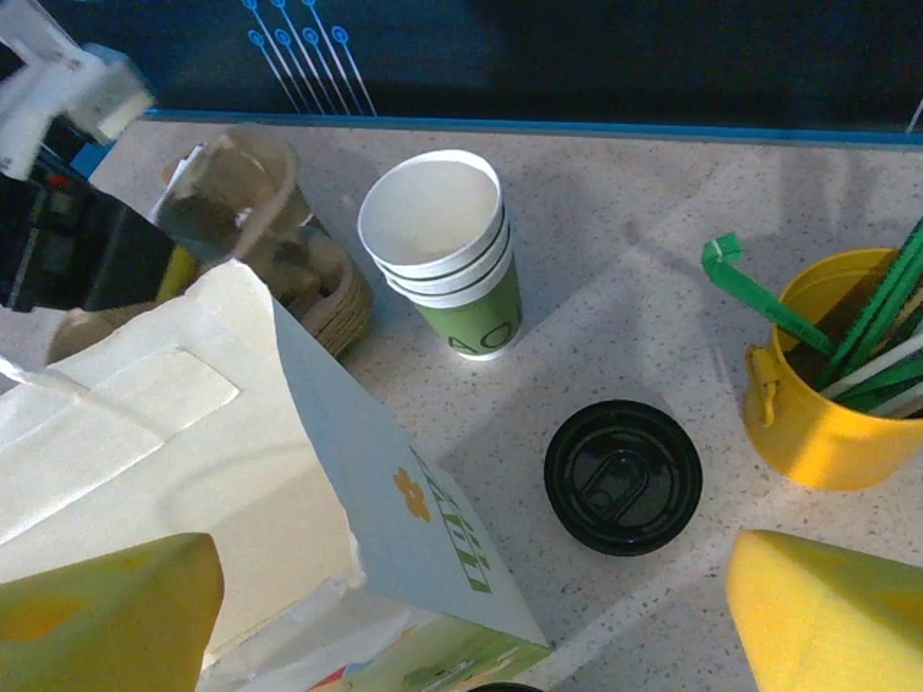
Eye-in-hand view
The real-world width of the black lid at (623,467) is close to 8.8 cm.
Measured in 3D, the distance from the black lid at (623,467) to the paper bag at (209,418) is 23.8 cm.
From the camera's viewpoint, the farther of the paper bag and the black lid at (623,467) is the black lid.
